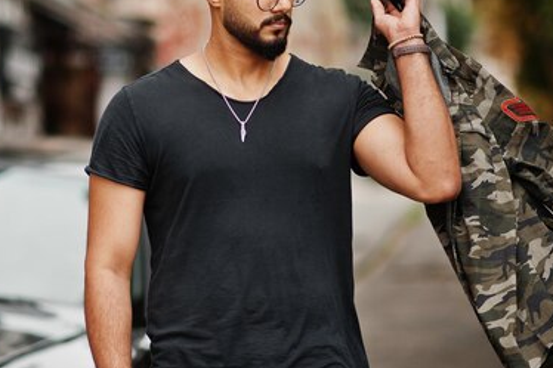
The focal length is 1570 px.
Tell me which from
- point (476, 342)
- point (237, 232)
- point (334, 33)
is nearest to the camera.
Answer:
point (237, 232)

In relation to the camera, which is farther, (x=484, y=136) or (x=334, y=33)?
(x=334, y=33)

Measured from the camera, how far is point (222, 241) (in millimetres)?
3201

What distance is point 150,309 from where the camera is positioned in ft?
10.8

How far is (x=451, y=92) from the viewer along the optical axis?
3.45 meters

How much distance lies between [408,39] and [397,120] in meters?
0.17

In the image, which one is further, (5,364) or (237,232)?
(5,364)

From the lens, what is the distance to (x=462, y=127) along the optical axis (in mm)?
3400

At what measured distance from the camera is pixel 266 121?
3.23 meters

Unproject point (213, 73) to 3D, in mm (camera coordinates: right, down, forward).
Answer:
(-133, -235, 3326)

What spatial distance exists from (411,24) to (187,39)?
2696 cm

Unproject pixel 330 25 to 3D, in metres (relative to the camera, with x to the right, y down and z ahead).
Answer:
(1.80, -5.29, 52.59)

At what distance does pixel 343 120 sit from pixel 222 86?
0.87ft

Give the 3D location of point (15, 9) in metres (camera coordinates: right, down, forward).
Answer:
(-3.41, -2.28, 20.42)

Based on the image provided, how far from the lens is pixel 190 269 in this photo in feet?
10.6

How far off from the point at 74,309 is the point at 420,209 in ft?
77.5

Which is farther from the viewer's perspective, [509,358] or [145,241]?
[145,241]

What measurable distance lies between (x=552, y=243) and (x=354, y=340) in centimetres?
48

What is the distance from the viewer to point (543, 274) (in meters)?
3.35

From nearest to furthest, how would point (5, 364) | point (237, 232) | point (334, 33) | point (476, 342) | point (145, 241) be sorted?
point (237, 232) < point (5, 364) < point (145, 241) < point (476, 342) < point (334, 33)

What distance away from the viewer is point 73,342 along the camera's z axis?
4924 mm

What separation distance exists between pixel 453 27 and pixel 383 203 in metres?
47.2

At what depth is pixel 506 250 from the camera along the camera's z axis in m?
3.31
